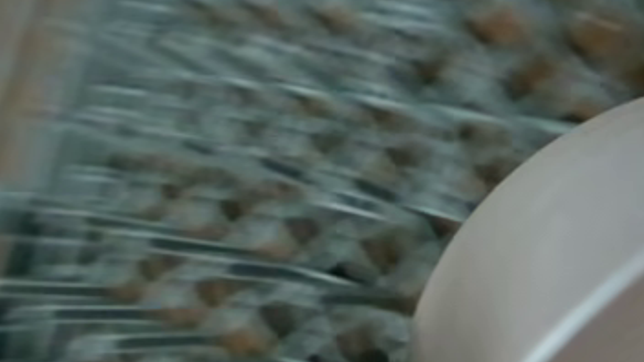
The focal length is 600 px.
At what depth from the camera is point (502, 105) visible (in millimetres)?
309

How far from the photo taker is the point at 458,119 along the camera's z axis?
1.049ft

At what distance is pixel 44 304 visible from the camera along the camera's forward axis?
428mm

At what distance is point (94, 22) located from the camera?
436mm

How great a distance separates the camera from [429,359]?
8.1 centimetres

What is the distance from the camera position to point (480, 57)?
32.2cm

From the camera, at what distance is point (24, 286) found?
1.426 feet

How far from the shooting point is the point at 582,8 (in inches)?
11.71

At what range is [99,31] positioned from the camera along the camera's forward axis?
0.438m
